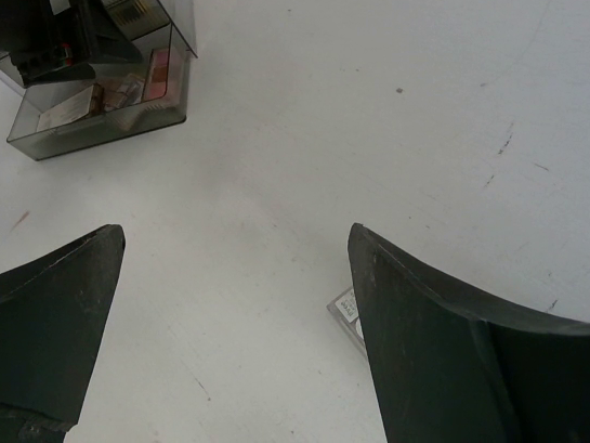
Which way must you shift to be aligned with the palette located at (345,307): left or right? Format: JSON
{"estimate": "right"}
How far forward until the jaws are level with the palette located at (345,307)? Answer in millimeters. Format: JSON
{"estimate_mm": 57}
